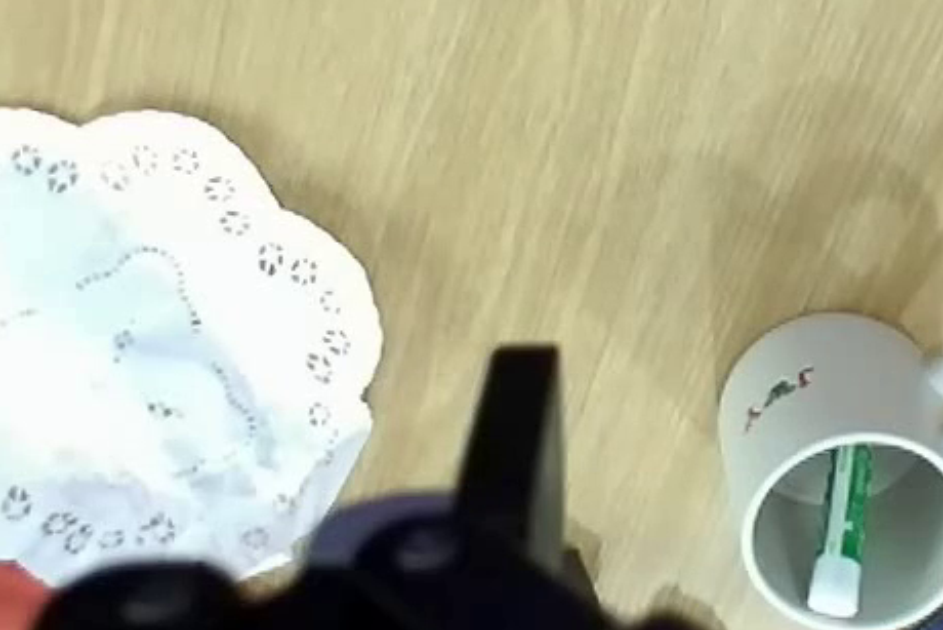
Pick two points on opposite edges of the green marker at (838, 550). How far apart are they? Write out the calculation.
Actual size: about 6.3 cm
Edges: (831, 616), (850, 446)
Apparent size = sqrt((850 - 831)^2 + (616 - 446)^2) = 171 px
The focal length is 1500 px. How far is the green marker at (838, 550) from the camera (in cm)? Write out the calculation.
Distance from the camera = focal length * actual size / apparent size = 1500 * 6.3 / 171 = 55.3 cm
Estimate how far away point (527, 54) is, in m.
0.596
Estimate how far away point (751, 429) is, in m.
0.577
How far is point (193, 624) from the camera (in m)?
0.105
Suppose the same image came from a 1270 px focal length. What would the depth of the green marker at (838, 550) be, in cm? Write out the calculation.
Distance from the camera = focal length * actual size / apparent size = 1270 * 6.3 / 171 = 46.8 cm
